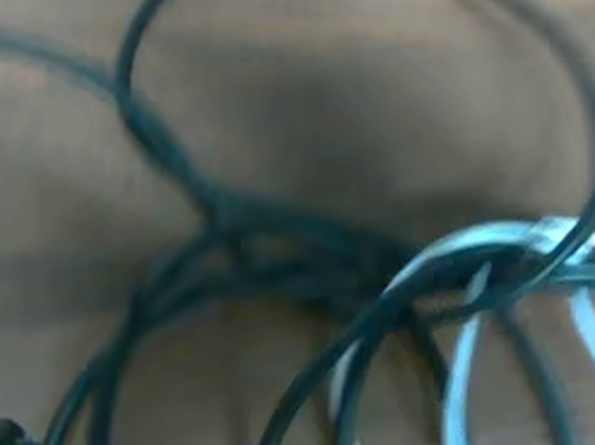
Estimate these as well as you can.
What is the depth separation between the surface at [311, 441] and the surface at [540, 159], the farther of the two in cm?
3.2 cm
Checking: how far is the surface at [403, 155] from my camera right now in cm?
24.6 cm
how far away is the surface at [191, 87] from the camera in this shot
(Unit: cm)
25.0 cm
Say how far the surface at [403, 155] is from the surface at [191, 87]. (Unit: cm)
7.0 cm
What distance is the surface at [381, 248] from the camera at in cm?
23.4 cm
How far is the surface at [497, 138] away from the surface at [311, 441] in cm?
11.2 cm
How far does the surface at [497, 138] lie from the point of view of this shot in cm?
25.0 cm
